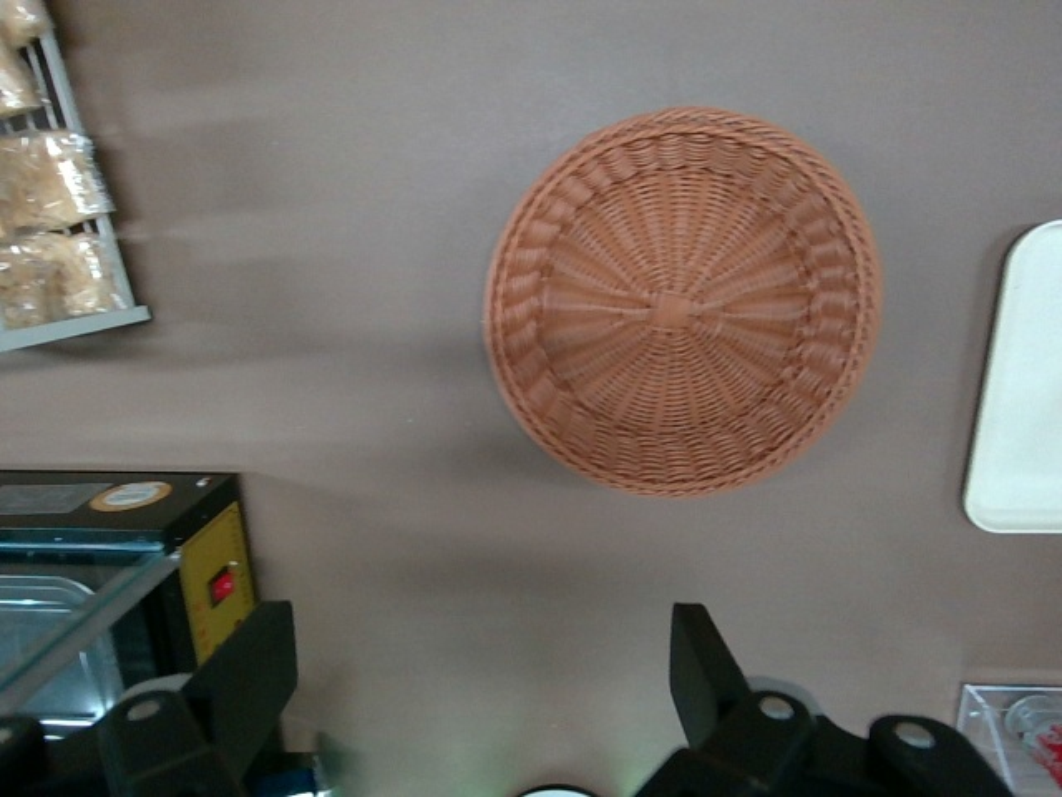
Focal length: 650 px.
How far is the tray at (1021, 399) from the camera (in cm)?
57.1
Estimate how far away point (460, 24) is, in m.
0.492
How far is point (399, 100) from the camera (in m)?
0.510
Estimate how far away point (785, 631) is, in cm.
62.1
